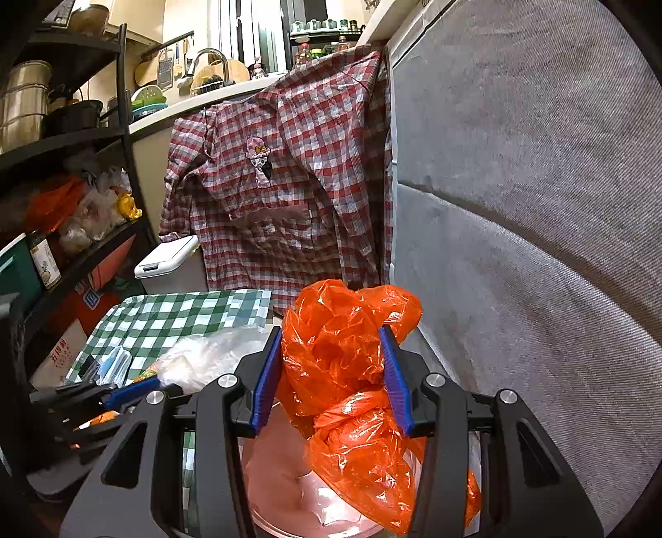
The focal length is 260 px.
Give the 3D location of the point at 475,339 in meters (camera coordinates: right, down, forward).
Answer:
(0.133, 0.063, 0.201)

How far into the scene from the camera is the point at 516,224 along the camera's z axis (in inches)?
5.28

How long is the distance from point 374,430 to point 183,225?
924 millimetres

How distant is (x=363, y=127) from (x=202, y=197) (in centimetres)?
60.9

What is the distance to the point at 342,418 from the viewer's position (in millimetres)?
99

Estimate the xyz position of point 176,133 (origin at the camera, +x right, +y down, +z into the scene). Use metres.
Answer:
(-0.517, -0.462, 0.646)

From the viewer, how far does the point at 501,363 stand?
157 mm

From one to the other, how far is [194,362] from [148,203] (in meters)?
0.902

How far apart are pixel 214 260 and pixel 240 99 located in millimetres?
559

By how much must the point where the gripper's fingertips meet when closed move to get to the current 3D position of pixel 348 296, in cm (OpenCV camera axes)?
(0.8, -2.4, 0.5)

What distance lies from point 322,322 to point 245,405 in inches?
2.44

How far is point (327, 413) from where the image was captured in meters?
0.103

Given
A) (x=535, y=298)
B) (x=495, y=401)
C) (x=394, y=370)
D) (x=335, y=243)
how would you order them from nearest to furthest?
1. (x=495, y=401)
2. (x=394, y=370)
3. (x=535, y=298)
4. (x=335, y=243)

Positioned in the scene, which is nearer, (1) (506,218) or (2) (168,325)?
(1) (506,218)

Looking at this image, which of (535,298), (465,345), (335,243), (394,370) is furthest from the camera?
(335,243)

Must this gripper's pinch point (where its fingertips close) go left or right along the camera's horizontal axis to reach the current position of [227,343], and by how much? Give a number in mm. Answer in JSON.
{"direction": "left", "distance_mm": 76}

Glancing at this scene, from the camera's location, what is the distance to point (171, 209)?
746 millimetres

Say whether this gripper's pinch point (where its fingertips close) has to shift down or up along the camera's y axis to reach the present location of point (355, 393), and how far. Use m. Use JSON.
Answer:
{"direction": "down", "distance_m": 0.021}

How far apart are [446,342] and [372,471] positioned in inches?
8.50

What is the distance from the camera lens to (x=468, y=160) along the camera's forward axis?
18.0cm

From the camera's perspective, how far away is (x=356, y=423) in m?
0.098

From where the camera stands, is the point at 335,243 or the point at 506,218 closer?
the point at 506,218

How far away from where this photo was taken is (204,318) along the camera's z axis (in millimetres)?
463

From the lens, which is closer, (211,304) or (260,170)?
(211,304)

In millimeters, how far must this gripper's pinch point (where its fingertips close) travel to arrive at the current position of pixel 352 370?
23

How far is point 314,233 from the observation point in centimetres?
63.7

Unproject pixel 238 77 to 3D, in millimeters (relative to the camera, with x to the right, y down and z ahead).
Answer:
(-467, -980, 945)
